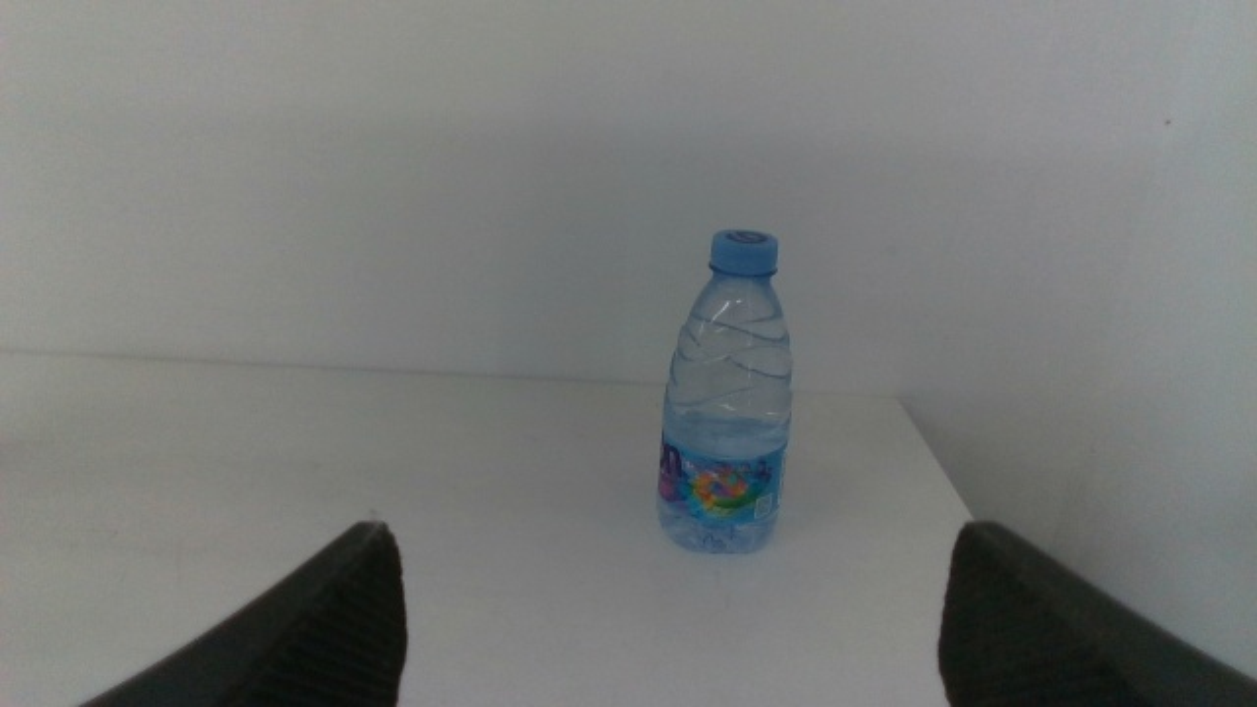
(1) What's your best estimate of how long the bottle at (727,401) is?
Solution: 17 centimeters
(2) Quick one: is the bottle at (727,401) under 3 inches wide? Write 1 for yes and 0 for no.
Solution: 1
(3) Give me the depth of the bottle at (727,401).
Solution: 44 centimeters
